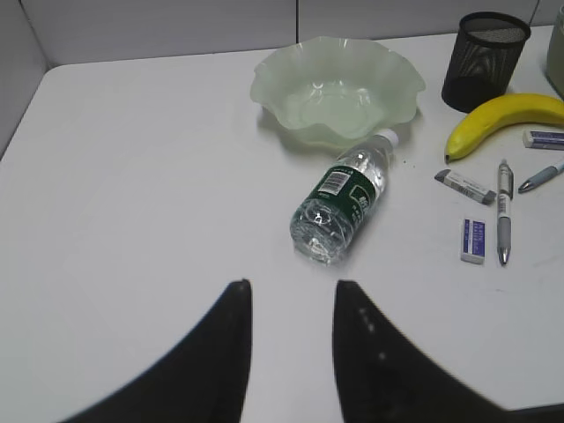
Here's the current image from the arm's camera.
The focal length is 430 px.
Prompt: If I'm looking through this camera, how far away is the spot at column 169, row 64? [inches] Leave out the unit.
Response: 26.4

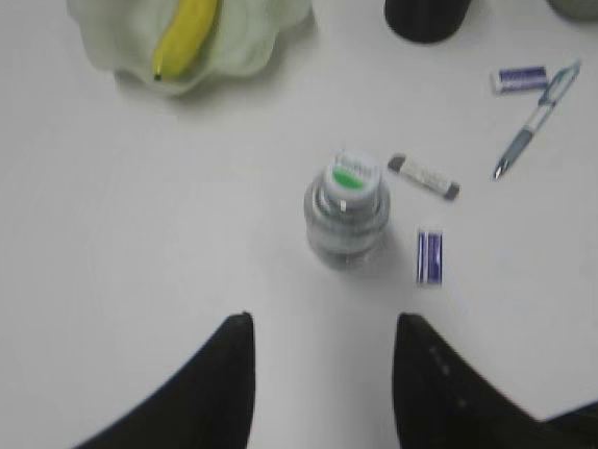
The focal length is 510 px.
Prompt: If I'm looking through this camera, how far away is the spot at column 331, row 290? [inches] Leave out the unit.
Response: 16.9

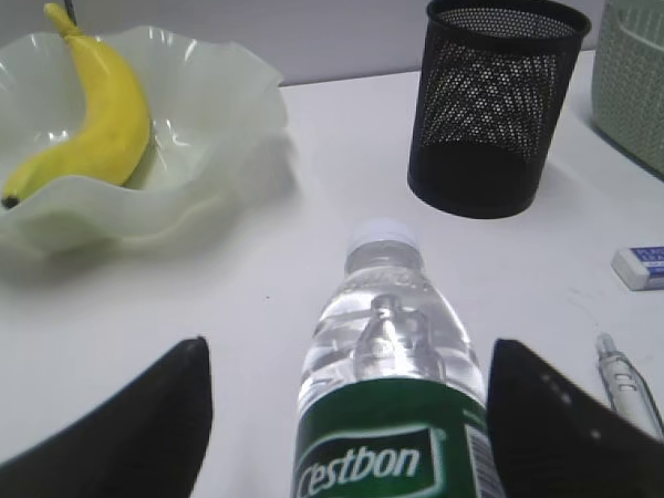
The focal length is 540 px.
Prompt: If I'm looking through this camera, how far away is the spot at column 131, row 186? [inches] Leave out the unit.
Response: 12.2

